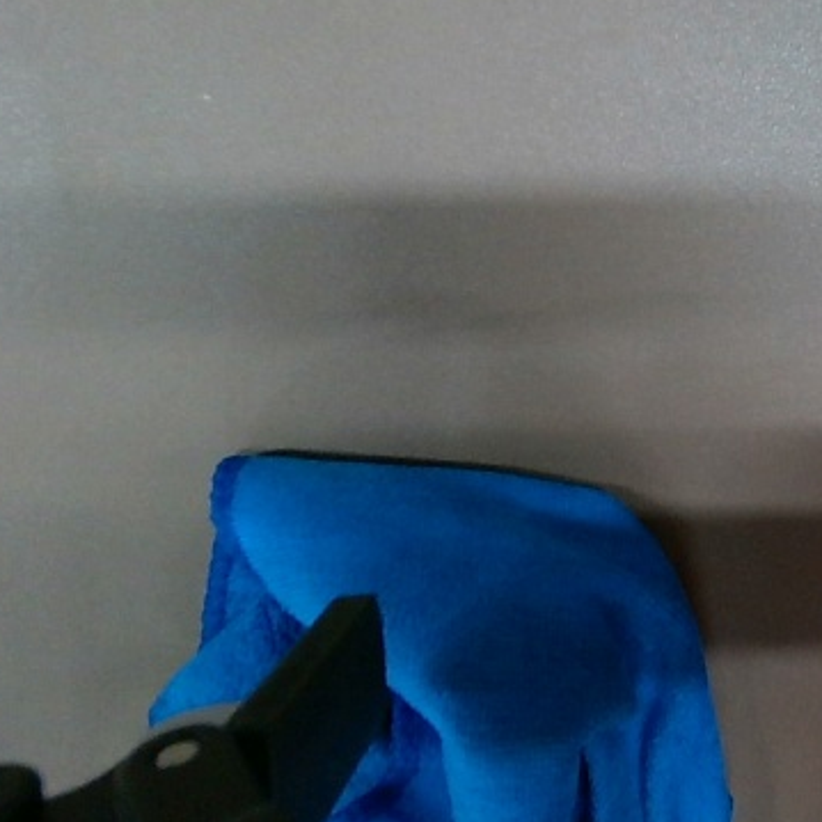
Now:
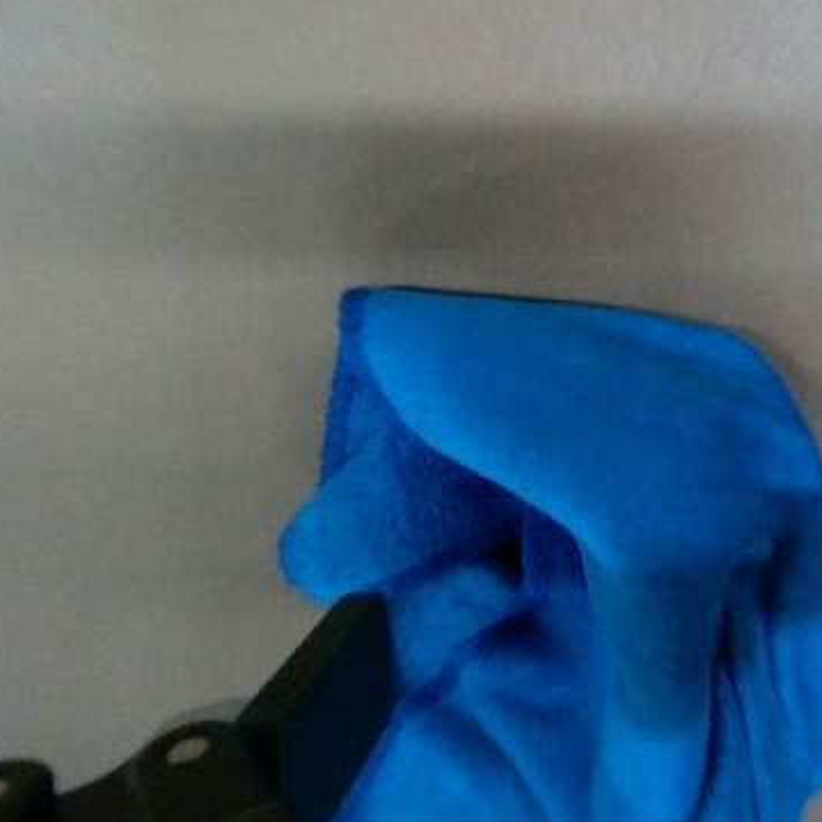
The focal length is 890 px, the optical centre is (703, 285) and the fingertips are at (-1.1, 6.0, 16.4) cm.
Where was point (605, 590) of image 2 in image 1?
[457, 766]
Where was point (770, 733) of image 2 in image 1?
out of view
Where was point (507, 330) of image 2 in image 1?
[374, 500]
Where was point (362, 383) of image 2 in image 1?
[235, 554]
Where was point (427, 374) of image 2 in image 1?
[291, 549]
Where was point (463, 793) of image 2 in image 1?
out of view
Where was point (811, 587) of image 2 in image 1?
[685, 749]
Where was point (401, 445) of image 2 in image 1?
[274, 613]
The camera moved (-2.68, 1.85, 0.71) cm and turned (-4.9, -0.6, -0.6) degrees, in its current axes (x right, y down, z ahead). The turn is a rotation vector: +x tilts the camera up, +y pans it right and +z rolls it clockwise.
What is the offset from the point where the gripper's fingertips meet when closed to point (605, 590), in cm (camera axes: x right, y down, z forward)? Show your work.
Same point in image 1: (457, 766)
Lens distortion: small
Corrected for the turn = (457, 766) rotated by (4.9, 0.6, 0.6) degrees = (472, 668)
Shift in x = 472 - 605 = -133 px
Pixels from centre = 472 - 703 = -231 px
Depth = (focal length · move right - pixels from centre · move ahead) / shift = (890 · (-2.68) - (-231) · 0.71) / (-133) = (-2385.2 - (-164.01)) / (-133) = -2221.19 / (-133) = 16.7 cm
Right of the camera = (x - centre x) · depth / focal length = (605 - 703) · 16.7 / 890 = -1.8 cm
Down from the camera = (y - centre y) · depth / focal length = (590 - 285) · 16.7 / 890 = 5.7 cm
From the fingertips = (right, down, depth) - fingertips = (-1.8, 5.7, 16.7) - (-1.1, 6.0, 16.4) = (-0.7, -0.3, 0.3) cm
Is that point where the fingertips would close? yes
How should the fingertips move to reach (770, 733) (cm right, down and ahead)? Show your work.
Same point in image 1: out of view, so can't triangulate
Depth ≈ 17.3 cm
Right of the camera = (x - centre x) · depth / focal length = (770 - 703) · 17.3 / 890 = 1.3 cm
Down from the camera = (y - centre y) · depth / focal length = (733 - 285) · 17.3 / 890 = 8.7 cm
From the fingertips = (right, down, depth) - fingertips = (1.3, 8.7, 17.3) - (-1.1, 6.0, 16.4) = (2.4, 2.7, 0.9) cm
Is that point where the fingertips would close? no
